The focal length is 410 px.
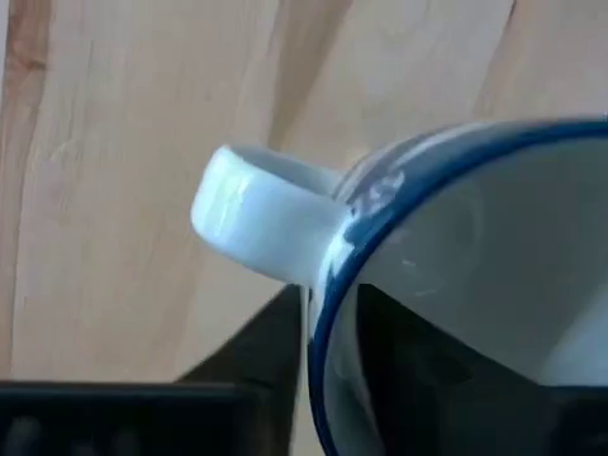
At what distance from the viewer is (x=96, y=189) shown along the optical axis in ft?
0.534

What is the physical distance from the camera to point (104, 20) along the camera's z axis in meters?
0.147

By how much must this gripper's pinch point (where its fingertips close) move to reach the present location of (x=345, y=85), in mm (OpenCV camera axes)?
(7, -73, 45)

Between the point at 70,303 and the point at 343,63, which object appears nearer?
the point at 343,63

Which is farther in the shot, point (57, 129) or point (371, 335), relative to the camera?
point (57, 129)

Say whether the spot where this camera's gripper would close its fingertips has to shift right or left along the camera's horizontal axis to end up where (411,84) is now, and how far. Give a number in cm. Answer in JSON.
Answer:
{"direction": "right", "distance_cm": 3.2}

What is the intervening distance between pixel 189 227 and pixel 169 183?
0.020m

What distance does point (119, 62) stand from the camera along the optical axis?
0.494 ft

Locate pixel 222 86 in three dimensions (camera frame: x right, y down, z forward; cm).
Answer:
(-3.1, -5.3, 15.4)

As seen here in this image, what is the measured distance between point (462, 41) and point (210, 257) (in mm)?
128

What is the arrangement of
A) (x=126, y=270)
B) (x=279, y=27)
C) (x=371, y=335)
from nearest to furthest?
1. (x=371, y=335)
2. (x=279, y=27)
3. (x=126, y=270)

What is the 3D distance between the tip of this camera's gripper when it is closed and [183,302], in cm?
9.1

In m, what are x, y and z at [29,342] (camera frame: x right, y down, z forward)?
(-0.123, 0.051, 0.180)

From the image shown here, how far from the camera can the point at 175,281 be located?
174 millimetres

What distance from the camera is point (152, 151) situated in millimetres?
159

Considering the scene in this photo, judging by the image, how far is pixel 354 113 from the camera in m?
0.157

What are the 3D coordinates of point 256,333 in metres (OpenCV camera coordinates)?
(-0.009, 0.019, 0.074)

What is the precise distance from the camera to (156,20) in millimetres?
147

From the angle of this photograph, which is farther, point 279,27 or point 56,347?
point 56,347

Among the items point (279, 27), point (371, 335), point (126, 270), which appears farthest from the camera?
point (126, 270)

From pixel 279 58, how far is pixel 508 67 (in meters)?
0.085

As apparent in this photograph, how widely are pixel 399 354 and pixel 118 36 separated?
14.6cm

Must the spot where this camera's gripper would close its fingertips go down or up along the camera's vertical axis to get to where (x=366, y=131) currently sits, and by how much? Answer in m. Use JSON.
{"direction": "up", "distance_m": 0.057}

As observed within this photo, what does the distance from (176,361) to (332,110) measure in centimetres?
12.8

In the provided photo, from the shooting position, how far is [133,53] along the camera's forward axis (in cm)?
15.0

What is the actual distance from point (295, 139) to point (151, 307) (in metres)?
0.095

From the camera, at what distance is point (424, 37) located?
15.0 centimetres
